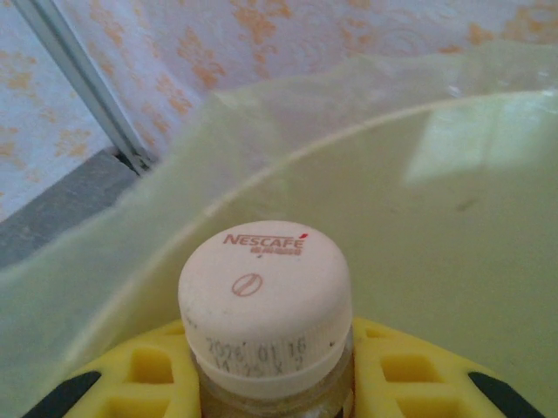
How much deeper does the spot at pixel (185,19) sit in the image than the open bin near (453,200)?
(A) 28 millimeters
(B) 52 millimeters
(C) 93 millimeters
(C) 93 millimeters
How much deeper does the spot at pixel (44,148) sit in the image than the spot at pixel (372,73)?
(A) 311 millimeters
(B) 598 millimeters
(A) 311 millimeters
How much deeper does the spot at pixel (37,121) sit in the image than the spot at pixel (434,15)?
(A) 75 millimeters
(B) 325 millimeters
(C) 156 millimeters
(B) 325 millimeters
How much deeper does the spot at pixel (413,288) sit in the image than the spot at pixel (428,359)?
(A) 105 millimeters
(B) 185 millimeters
(A) 105 millimeters
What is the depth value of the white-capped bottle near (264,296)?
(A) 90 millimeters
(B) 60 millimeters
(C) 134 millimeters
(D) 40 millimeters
(B) 60 millimeters
